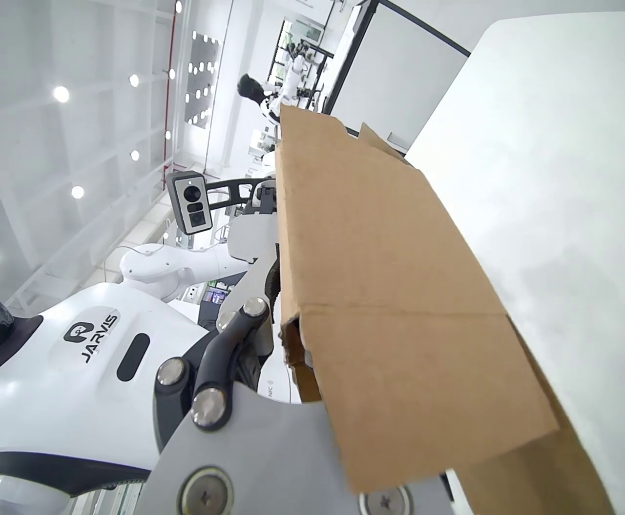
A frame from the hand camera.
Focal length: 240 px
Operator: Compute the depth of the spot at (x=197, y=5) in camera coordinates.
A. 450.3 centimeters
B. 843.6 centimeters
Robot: A
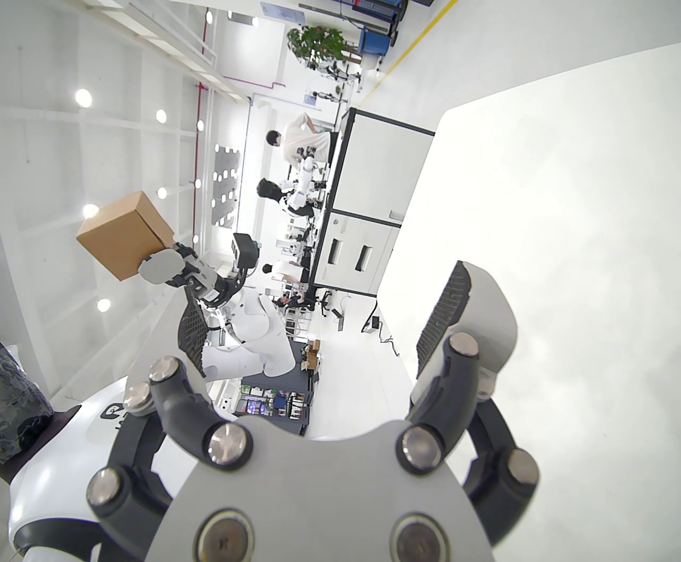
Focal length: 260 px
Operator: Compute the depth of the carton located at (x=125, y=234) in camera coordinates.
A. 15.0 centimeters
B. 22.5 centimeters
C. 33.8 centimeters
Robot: C
